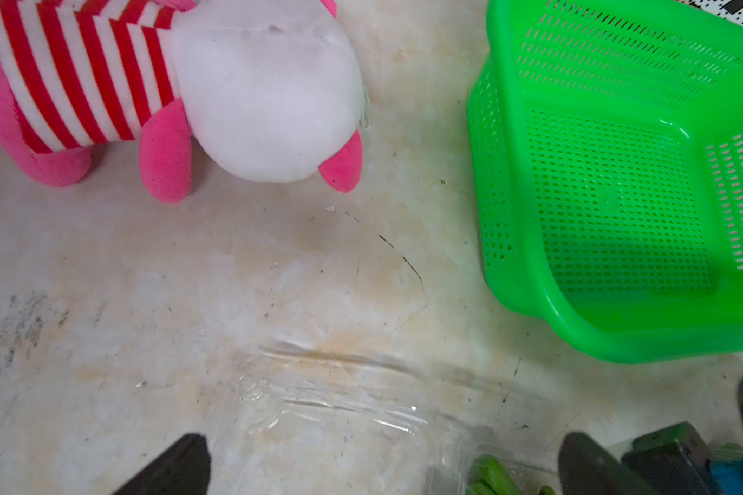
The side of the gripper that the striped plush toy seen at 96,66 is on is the left.
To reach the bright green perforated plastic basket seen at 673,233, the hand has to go right.
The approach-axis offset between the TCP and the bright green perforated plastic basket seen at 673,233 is two hundred ninety millimetres.
